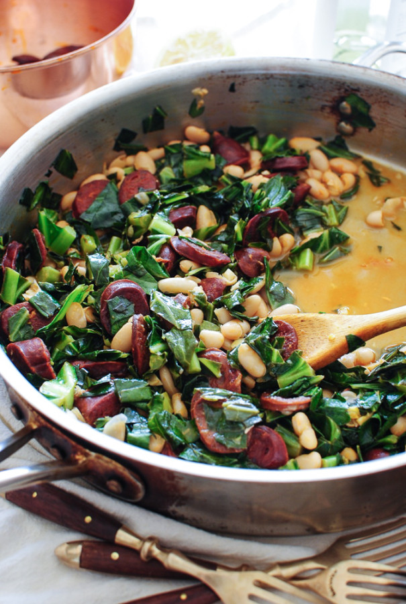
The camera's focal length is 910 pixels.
Between the chorizo sausage slice @ (199, 253) and the wooden knife handle @ (65, 509), the one lying at greater depth is the chorizo sausage slice.
The real-world width of the wooden knife handle @ (65, 509) is close to 16 millimeters.
Measured across, the cannellini bean @ (176, 285) comes to 9 millimeters.
The picture puts the yellow lemon slice @ (197, 47) at a depth of 639 millimeters.
Comparing the yellow lemon slice @ (197, 47) and the cannellini bean @ (176, 285), the one that measures more along its longest axis is the yellow lemon slice.
